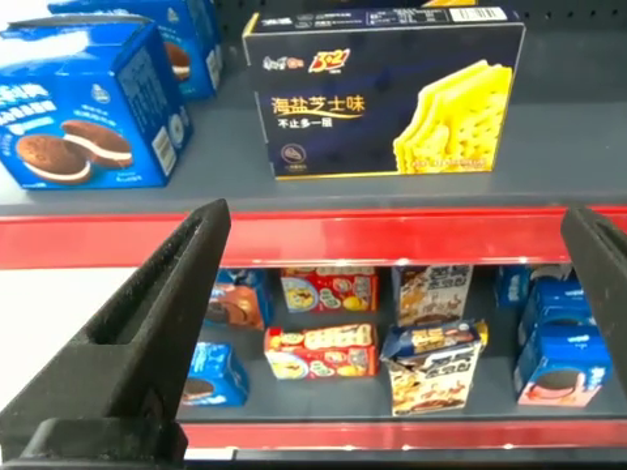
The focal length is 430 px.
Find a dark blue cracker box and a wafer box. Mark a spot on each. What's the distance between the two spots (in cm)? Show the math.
Dark blue cracker box: pixel (64, 92), depth ≈ 25.4 cm
Wafer box: pixel (383, 82), depth ≈ 25.8 cm
Gap in the image plane ≈ 19.1 cm
Depth gap = 25.8 - 25.4 = 0.4 cm
Distance = √(gap in the image plane² + depth gap²) = √(19.1² + 0.4²) = 19.1 cm
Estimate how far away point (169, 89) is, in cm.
31.1
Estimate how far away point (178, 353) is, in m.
0.09
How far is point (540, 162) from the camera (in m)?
0.32
